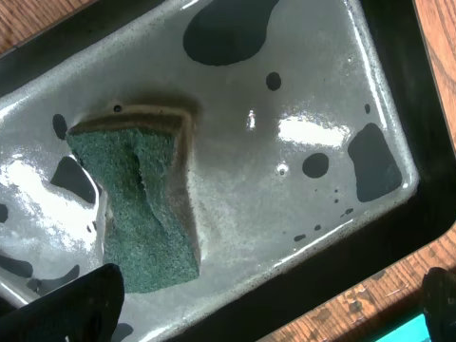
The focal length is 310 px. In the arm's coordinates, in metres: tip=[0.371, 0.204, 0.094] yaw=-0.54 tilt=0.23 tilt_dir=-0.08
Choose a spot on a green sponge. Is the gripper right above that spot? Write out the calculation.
Green sponge: pixel (124, 156)
Going straight down, the gripper lands at: (238, 174)
Offset right in the picture ≈ -0.053 m
Offset up in the picture ≈ 0.023 m
Picture right, in the arm's axes = (cos(yaw), sin(yaw)) = (cos(-0.54), sin(-0.54)) = (0.858, -0.514)
Picture up, in the arm's axes = (-sin(yaw), cos(yaw)) = (0.514, 0.858)
Move = offset right * picture right + offset up * picture up = -0.053 * (0.858, -0.514) + 0.023 * (0.514, 0.858) = (-0.034, 0.047) m
Goal = tip + move = (0.371, 0.204) + (-0.034, 0.047) = (0.337, 0.251) m
Distance to move = sqrt((-0.034)^2 + 0.047^2) = 0.058 m
Lined up (within 0.02 m)? 0.058 >= 0.02, so no
